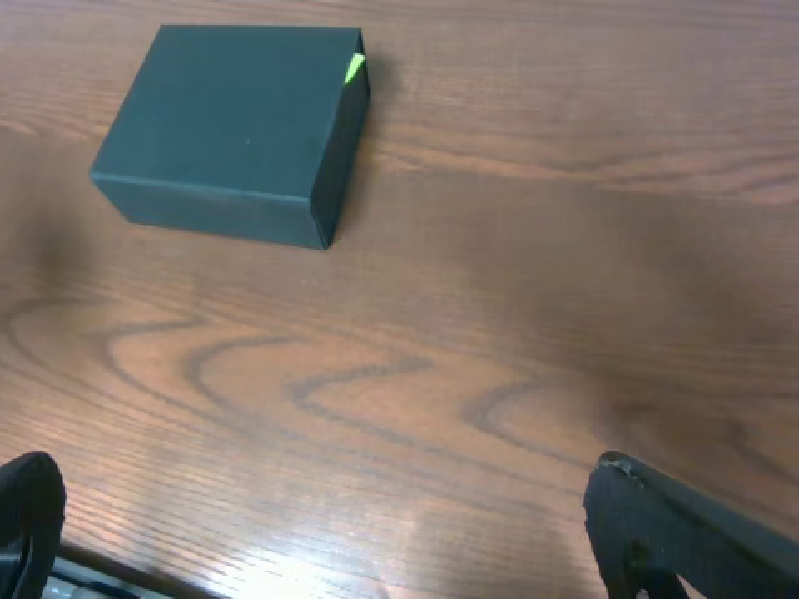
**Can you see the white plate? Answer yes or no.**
no

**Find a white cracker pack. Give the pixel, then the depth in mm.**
not in view

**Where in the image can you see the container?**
column 237, row 135

